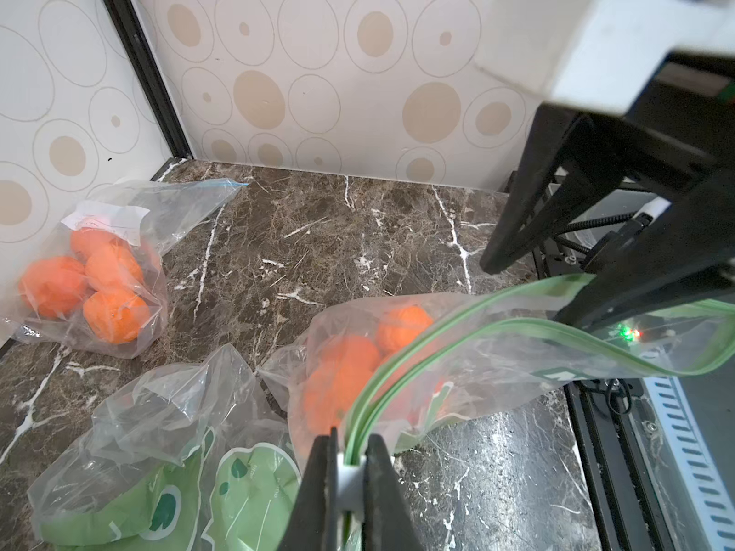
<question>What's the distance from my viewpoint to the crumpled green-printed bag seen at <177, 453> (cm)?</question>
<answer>~25.7 centimeters</answer>
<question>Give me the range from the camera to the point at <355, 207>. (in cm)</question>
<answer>~56.4 centimeters</answer>
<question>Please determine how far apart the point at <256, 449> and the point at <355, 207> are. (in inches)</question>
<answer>~15.8 inches</answer>
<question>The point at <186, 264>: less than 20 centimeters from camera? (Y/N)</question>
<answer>N</answer>
